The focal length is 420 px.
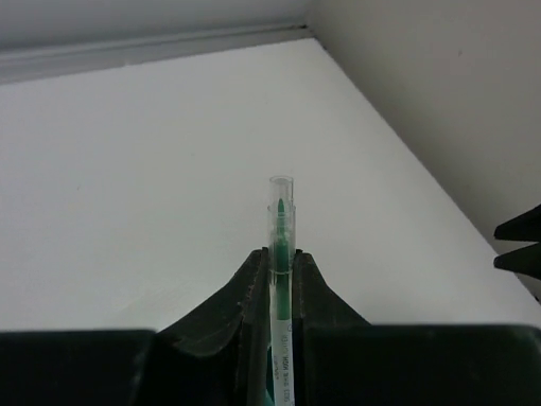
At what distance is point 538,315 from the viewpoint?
644 millimetres

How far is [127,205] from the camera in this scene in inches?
16.83

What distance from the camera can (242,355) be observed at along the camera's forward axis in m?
0.068

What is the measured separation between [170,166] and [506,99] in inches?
21.61

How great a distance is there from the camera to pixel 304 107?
0.650 meters

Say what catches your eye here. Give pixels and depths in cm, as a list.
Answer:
- green pen (281, 316): 13.6 cm

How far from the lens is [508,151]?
0.683 metres

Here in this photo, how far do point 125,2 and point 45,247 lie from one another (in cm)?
34.9

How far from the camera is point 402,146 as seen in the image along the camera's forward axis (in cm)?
72.2

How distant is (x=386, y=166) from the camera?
26.19 inches

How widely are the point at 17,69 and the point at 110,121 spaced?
108mm

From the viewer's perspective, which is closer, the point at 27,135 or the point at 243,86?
the point at 27,135

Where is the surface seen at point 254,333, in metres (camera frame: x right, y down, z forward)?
(-0.003, 0.026, 0.083)

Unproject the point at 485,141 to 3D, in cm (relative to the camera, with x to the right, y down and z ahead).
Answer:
(37.7, -10.8, 70.4)

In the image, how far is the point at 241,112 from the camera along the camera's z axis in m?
0.577

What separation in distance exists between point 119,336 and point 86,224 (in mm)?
396
